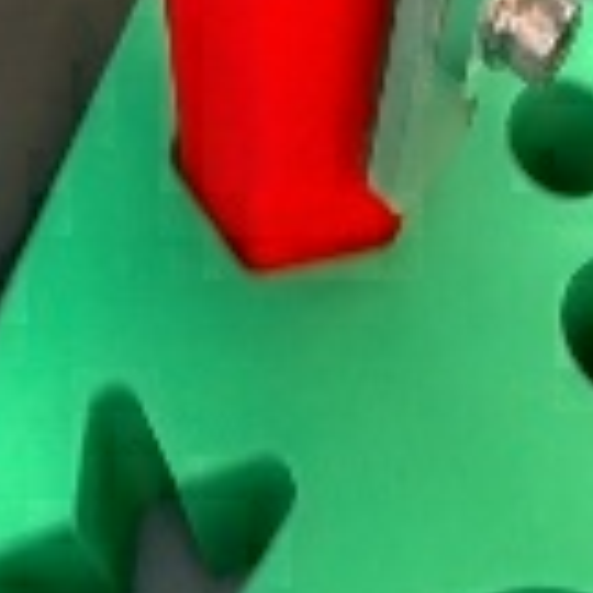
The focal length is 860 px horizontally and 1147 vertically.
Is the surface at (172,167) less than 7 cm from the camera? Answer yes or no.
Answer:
No.
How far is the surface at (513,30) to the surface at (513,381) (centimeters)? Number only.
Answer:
6.3
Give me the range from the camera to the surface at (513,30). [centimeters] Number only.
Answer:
10.4
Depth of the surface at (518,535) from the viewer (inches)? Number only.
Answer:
5.7
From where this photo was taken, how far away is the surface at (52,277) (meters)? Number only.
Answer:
0.165
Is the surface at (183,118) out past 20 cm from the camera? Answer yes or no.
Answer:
No.
